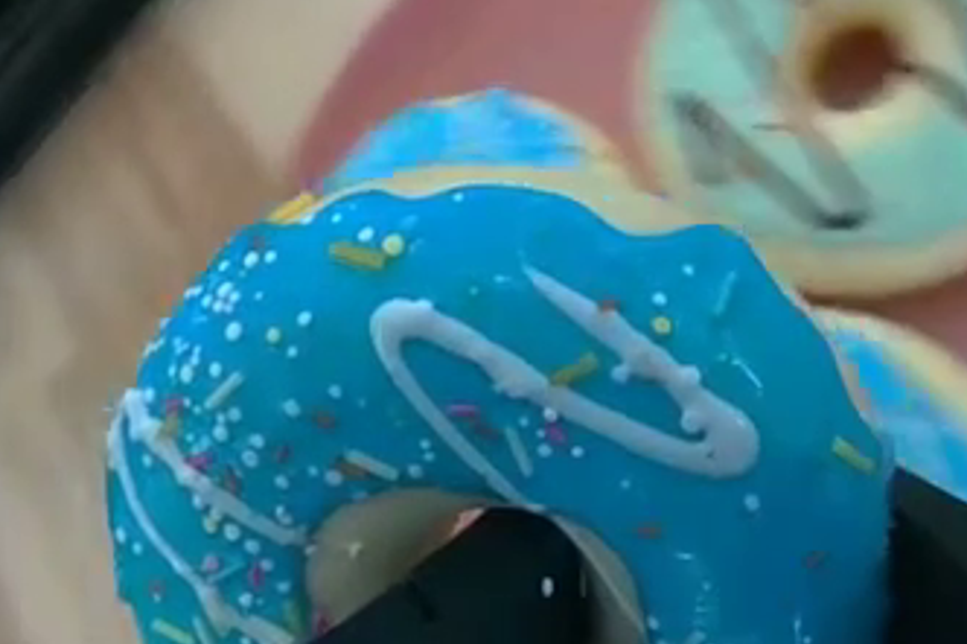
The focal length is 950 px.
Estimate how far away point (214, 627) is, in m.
0.09
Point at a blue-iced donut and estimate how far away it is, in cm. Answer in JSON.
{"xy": [455, 342], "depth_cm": 7.8}
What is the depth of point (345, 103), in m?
0.23
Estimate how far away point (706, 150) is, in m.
0.16
